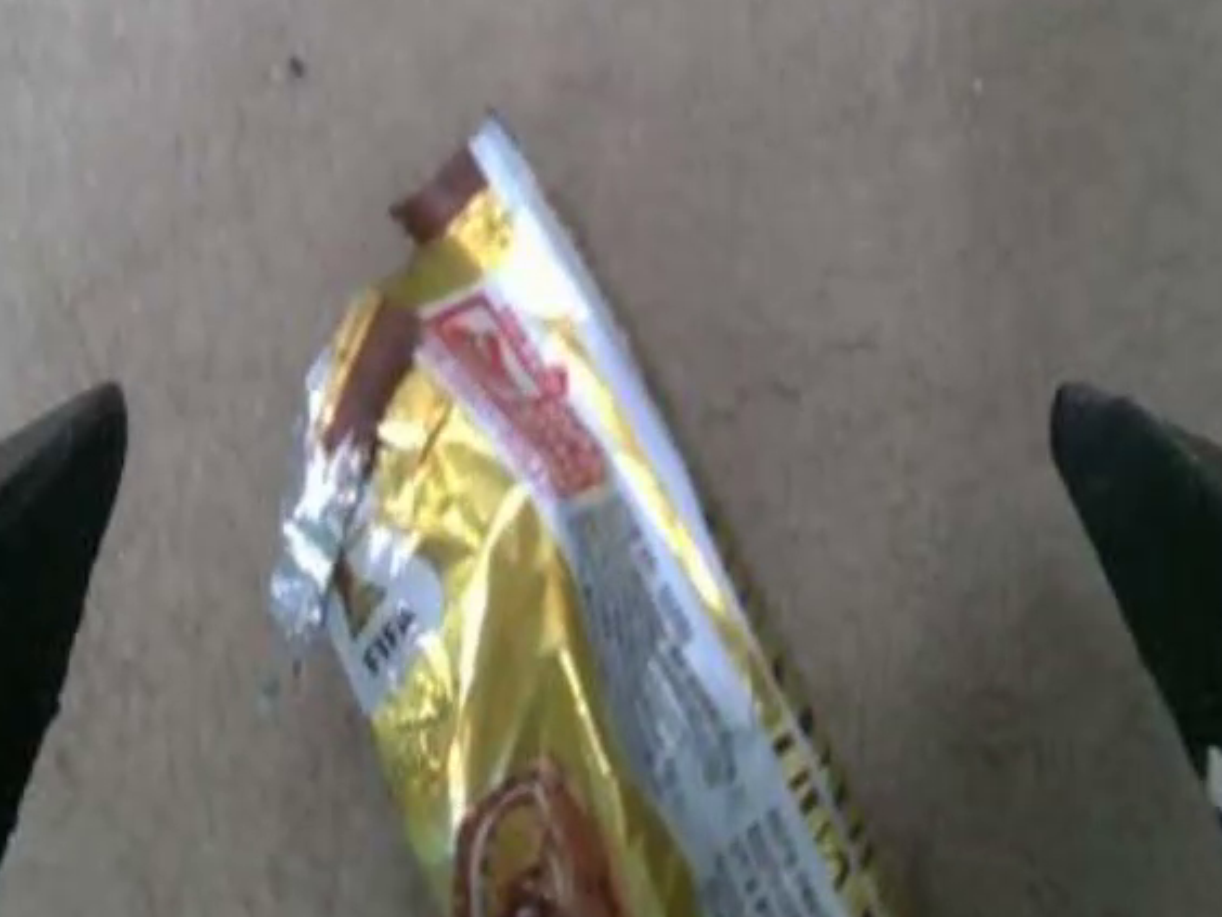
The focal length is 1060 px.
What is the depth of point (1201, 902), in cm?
17.8
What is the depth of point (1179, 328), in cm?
18.9
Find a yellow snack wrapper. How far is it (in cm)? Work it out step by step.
Pixel: (579, 644)
Opposite edges: (386, 772), (740, 598)
Span in pixels = √((740 - 386)² + (772 - 598)²) = 394 px
Real span ≈ 6.1 cm
Depth = focal length · real span / span in pixels = 1060 · 6.1 / 394 = 16.4 cm
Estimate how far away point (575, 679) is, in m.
0.156
